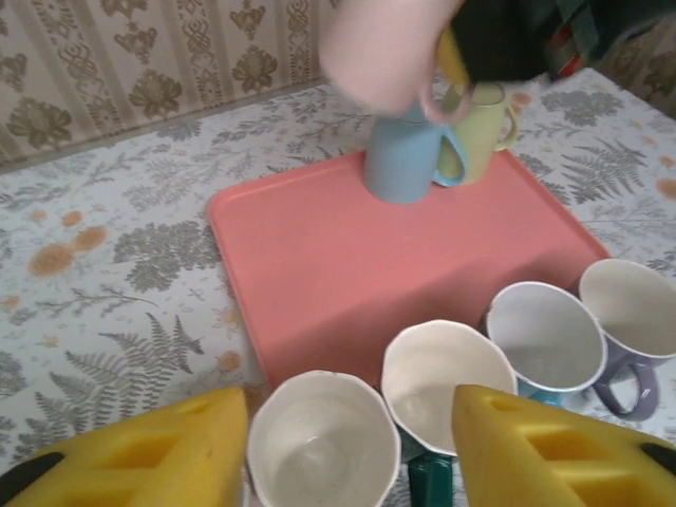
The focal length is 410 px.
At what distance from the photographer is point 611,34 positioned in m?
0.187

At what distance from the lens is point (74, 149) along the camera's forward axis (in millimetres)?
519

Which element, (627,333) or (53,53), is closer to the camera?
(627,333)

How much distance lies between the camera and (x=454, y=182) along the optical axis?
484mm

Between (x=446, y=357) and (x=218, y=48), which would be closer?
(x=446, y=357)

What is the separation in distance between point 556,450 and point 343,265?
0.356 m

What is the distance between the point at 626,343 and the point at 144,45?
2.014ft

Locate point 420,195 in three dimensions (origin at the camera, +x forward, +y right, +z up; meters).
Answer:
(0.479, 0.092, 0.068)

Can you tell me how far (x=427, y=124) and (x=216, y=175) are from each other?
10.04 inches

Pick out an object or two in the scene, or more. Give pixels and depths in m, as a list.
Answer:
- blue mug (399, 158): 0.421 m
- pink mug (382, 53): 0.251 m
- yellow-green mug (484, 127): 0.440 m

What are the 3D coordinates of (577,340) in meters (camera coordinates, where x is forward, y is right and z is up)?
(0.300, 0.173, -0.063)

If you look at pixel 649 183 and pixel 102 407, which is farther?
pixel 649 183

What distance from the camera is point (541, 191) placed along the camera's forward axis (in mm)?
494

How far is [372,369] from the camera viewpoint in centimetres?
36.3

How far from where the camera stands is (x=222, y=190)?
466 millimetres

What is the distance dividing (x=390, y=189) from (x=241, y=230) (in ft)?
0.555

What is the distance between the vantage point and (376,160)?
1.431ft

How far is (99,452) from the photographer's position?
0.065m
